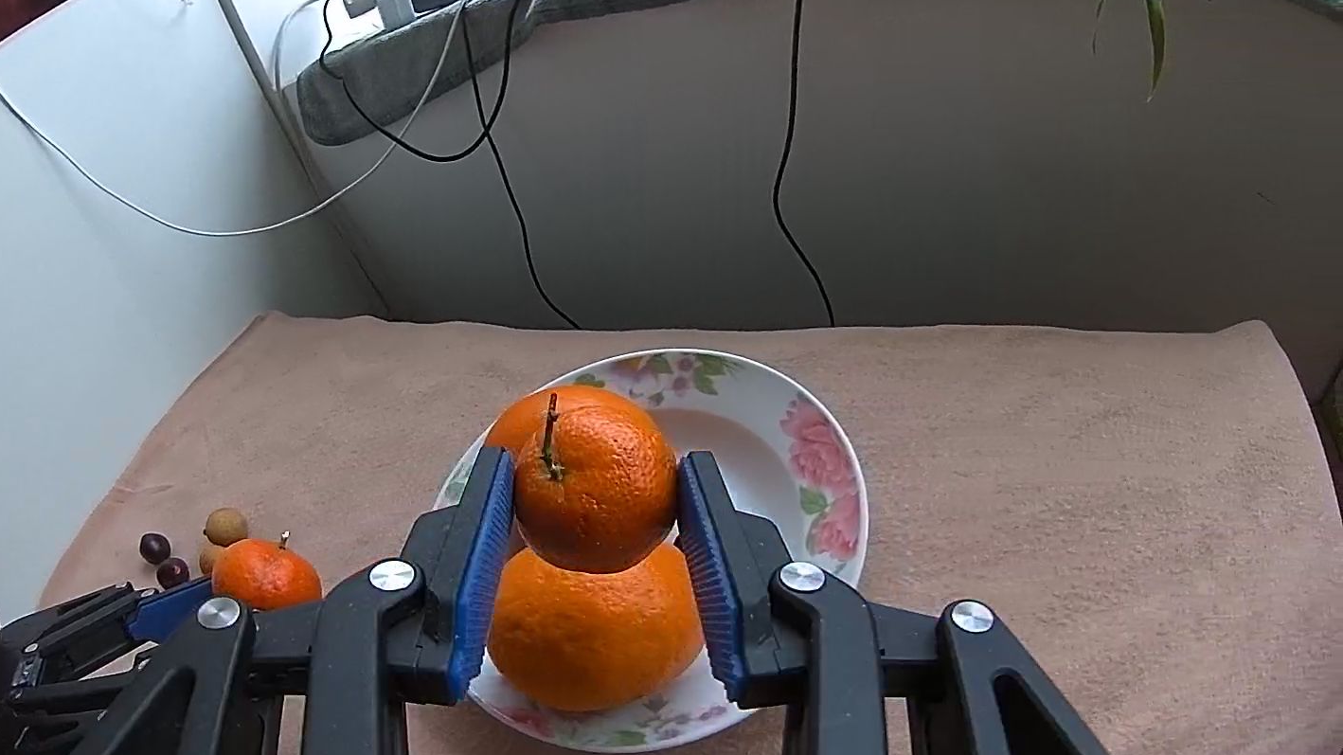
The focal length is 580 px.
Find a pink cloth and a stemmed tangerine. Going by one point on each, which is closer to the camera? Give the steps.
Pink cloth: at (1059, 495), depth ≈ 17.3 cm
Stemmed tangerine: at (593, 500), depth ≈ 10.9 cm
Compare the depths: 10.9 < 17.3
Answer: stemmed tangerine
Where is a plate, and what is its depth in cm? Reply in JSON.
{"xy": [812, 441], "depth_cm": 21.5}
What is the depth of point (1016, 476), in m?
0.189
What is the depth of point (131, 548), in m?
0.324
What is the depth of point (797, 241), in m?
0.410
